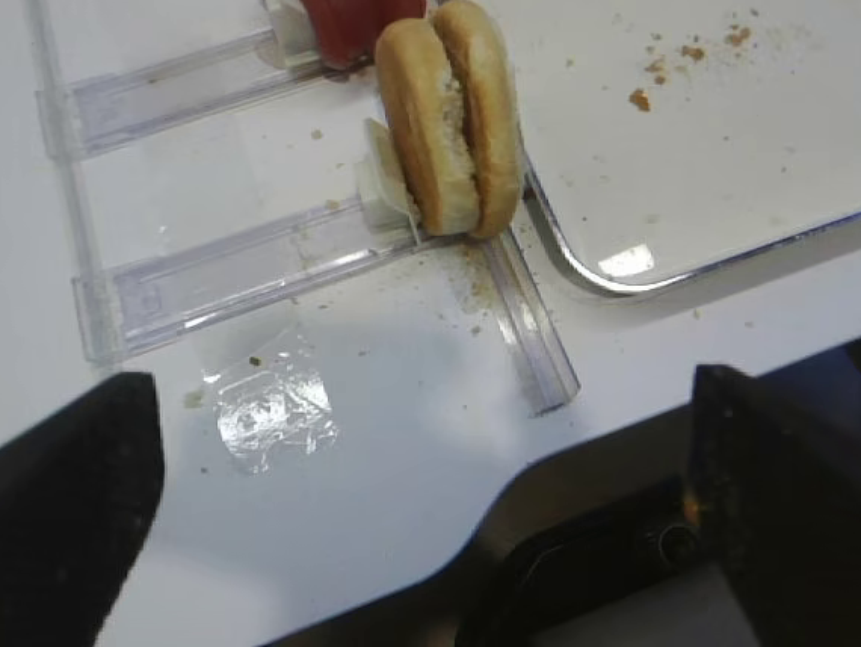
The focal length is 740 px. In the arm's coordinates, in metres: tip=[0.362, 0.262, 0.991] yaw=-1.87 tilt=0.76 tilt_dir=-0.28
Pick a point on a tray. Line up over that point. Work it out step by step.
Tray: pixel (756, 30)
Spot straight below the gripper: (428, 494)
Gap right in the picture ≈ 0.162 m
Gap up in the picture ≈ 0.212 m
Picture right, in the arm's axes = (cos(yaw), sin(yaw)) = (cos(-1.87), sin(-1.87)) = (-0.295, -0.956)
Picture up, in the arm's axes = (-sin(yaw), cos(yaw)) = (0.956, -0.295)
Move = gap right × picture right + gap up × picture up = 0.162 × (-0.295, -0.956) + 0.212 × (0.956, -0.295) = (0.155, -0.217) m
Target = tip + move = (0.362, 0.262) + (0.155, -0.217) = (0.517, 0.045) m
Length of the move = √(0.155² + (-0.217)²) = 0.267 m
Lined up before the move (within 0.02 m)? 0.267 ≥ 0.02, so no
